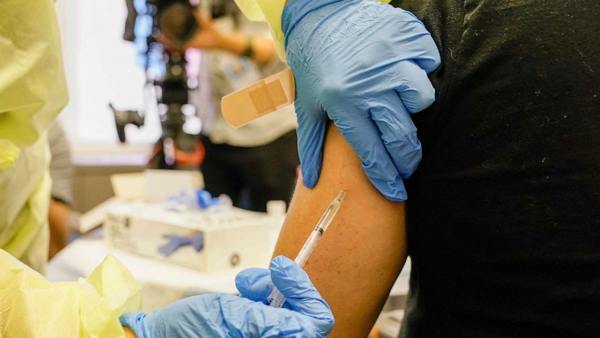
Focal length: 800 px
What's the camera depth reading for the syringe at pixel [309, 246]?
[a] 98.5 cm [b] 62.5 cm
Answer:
[b]
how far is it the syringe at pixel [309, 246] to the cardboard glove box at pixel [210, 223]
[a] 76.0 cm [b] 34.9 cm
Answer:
[b]
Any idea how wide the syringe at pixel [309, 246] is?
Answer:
0.9 cm
